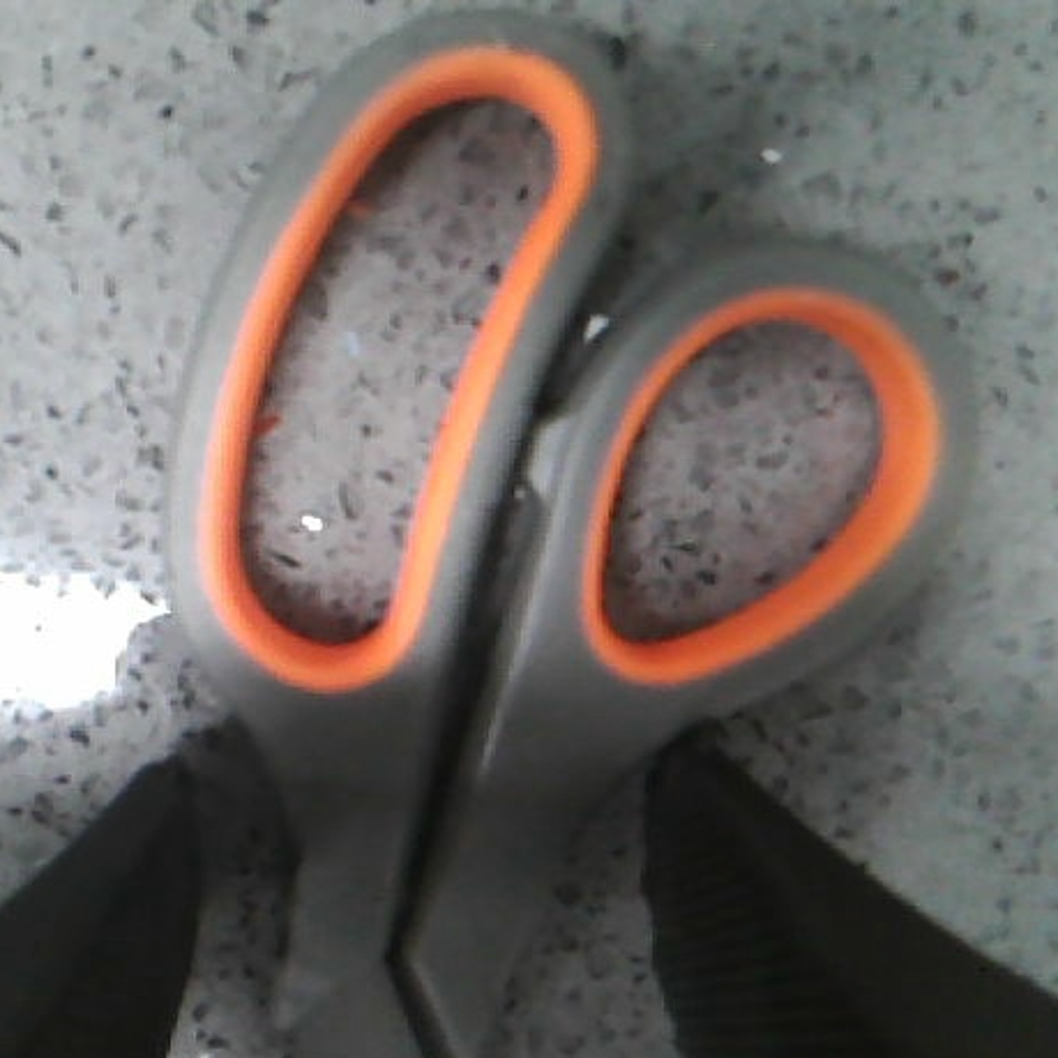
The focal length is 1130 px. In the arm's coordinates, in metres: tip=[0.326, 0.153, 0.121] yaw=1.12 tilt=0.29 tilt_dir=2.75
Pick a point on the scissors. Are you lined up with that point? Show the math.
Scissors: pixel (434, 800)
Going straight down, the gripper lands at: (437, 834)
Offset right in the picture: about 0.000 m
Offset up in the picture: about 0.004 m
Picture right, in the arm's axes = (cos(yaw), sin(yaw)) = (cos(1.12), sin(1.12)) = (0.436, 0.900)
Picture up, in the arm's axes = (-sin(yaw), cos(yaw)) = (-0.900, 0.436)
Move = offset right * picture right + offset up * picture up = 0.000 * (0.436, 0.900) + 0.004 * (-0.900, 0.436) = (-0.004, 0.002) m
Target = tip + move = (0.326, 0.153) + (-0.004, 0.002) = (0.322, 0.155) m
Length of the move = sqrt((-0.004)^2 + 0.002^2) = 0.004 m
Lined up (within 0.02 m)? 0.004 < 0.02, so yes
